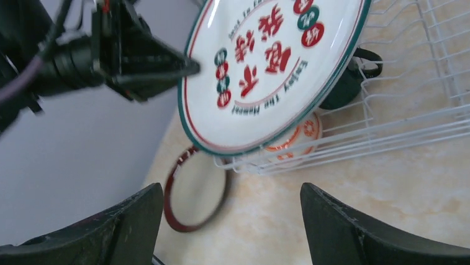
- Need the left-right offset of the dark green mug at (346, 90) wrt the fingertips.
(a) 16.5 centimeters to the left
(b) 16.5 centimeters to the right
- (b) 16.5 centimeters to the right
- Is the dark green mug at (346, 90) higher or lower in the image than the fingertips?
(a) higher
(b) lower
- (a) higher
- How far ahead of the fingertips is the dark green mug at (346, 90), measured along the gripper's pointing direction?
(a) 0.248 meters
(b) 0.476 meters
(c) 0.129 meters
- (a) 0.248 meters
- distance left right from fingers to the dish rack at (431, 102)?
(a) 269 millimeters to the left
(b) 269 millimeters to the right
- (b) 269 millimeters to the right
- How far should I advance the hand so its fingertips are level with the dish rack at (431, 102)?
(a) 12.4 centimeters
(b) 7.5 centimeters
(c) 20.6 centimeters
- (c) 20.6 centimeters
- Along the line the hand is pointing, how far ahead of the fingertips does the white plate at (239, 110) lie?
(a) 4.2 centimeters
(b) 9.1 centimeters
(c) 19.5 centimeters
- (b) 9.1 centimeters
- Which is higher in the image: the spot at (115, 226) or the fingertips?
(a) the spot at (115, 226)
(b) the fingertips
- (b) the fingertips
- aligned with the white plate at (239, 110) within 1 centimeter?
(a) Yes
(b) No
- (b) No
